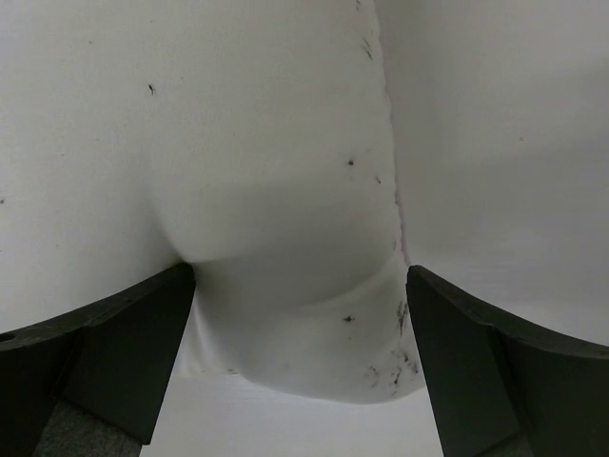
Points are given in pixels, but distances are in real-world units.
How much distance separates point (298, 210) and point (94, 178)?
0.08 metres

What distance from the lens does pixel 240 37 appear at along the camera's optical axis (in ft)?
0.40

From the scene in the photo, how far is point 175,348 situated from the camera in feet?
0.43

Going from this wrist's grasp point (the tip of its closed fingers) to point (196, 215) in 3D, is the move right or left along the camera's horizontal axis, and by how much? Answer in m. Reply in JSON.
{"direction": "left", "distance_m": 0.037}

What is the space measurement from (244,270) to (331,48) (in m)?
0.09

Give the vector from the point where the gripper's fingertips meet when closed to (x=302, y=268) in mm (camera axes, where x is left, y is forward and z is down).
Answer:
(-2, -6, -3)

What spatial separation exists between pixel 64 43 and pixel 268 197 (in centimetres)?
8.9

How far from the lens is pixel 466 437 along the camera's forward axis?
92mm

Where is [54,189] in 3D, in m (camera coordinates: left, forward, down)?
(0.098, 0.140, -0.014)

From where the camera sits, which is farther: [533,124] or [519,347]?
[533,124]

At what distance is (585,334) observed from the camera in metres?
0.23

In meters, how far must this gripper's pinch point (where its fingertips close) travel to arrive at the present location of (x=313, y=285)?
0.008

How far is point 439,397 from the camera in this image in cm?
11.3

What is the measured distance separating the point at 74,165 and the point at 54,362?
0.09 meters

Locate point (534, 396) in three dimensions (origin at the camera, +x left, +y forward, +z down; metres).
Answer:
(-0.038, 0.064, 0.029)

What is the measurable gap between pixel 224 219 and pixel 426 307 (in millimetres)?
77

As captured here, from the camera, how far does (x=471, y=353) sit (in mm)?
89

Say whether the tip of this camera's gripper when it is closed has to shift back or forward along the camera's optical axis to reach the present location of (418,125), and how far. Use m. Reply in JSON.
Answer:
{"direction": "forward", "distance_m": 0.090}

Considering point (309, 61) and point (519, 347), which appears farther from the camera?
point (309, 61)

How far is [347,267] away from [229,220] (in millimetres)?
48

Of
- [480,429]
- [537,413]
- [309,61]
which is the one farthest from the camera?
[309,61]

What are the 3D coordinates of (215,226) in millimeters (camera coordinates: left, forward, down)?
(36, 137, 0)

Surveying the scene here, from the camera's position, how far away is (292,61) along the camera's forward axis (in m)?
0.13

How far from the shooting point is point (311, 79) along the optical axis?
12.9 cm

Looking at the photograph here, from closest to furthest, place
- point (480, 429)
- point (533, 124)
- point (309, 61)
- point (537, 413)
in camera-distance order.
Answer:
point (537, 413)
point (480, 429)
point (309, 61)
point (533, 124)

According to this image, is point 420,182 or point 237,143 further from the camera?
point 420,182

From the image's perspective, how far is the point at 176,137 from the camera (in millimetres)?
130
